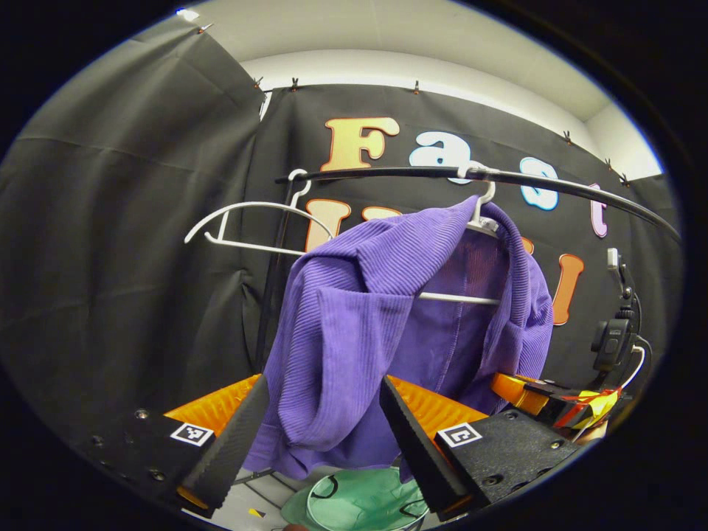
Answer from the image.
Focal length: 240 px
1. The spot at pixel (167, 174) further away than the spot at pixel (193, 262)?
No
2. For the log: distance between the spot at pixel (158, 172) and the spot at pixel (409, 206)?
Around 73.9 cm
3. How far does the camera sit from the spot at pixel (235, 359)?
Around 80.1 cm
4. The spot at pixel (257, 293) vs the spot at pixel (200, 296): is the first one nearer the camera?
No
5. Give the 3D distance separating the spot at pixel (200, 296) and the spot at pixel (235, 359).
Around 35.5 cm
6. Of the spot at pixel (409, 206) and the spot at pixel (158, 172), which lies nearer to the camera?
The spot at pixel (158, 172)
